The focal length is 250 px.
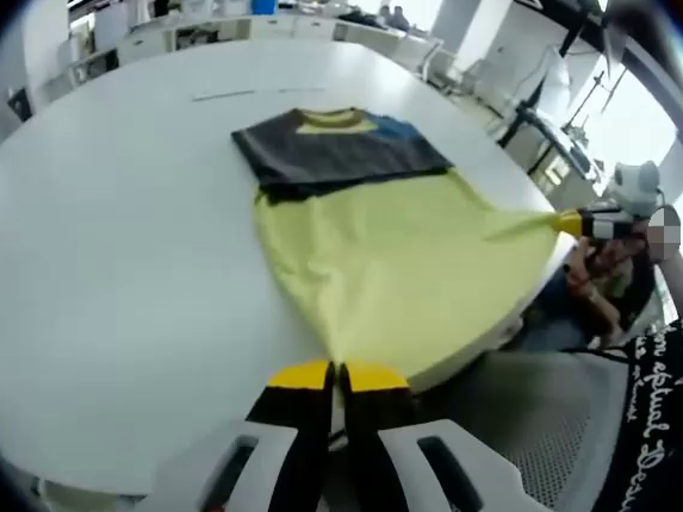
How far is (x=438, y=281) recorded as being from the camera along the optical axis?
23.4cm

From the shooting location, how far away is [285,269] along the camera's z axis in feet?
0.749

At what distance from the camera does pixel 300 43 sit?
715 mm

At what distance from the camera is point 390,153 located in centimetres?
36.8

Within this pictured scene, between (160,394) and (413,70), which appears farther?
(413,70)

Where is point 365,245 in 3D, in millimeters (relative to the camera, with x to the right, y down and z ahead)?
(25, -11, 263)

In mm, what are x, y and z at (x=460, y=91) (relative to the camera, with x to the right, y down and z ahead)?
(1563, -2135, 2507)

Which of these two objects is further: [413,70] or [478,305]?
[413,70]

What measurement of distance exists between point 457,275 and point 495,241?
0.116 m

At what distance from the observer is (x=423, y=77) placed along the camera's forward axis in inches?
78.97

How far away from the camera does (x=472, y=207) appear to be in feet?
1.153

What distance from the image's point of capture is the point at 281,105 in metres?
0.392

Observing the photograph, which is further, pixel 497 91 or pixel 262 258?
pixel 497 91

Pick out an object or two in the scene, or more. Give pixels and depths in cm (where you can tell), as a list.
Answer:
- grey mesh chair seat [540,428]
- black printed sleeve [665,380]
- white round table [99,249]
- shirt [398,261]: 24.0 cm

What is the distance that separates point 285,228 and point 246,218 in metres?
0.044

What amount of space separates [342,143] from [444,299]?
0.859 feet

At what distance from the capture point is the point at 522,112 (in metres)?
0.595

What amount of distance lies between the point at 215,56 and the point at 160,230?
0.691 metres
